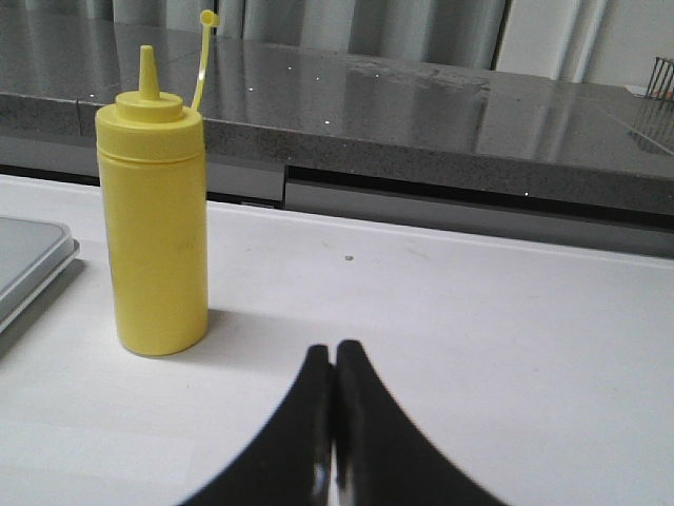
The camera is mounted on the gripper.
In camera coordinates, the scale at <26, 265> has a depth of 380 mm.
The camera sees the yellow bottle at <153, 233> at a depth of 314 mm.
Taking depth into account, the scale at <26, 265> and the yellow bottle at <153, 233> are 133 mm apart.
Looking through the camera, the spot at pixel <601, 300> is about 488 mm away.
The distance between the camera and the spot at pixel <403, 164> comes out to 550 mm.
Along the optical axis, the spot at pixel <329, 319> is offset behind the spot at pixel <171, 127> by 123 mm.
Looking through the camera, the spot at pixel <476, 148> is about 559 mm away.
